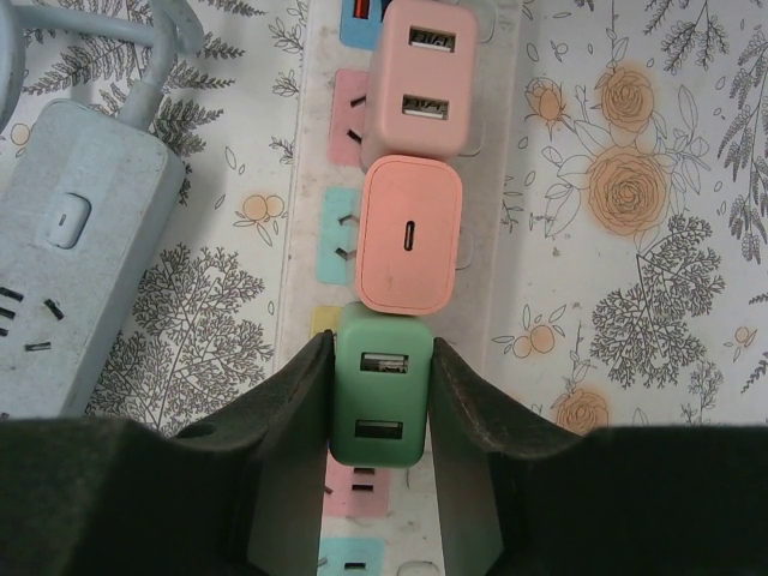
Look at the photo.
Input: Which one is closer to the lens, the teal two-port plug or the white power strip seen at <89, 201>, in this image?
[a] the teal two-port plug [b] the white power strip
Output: a
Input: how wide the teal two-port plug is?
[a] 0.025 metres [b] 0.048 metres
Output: a
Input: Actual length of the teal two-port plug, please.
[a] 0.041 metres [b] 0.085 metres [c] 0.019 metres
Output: a
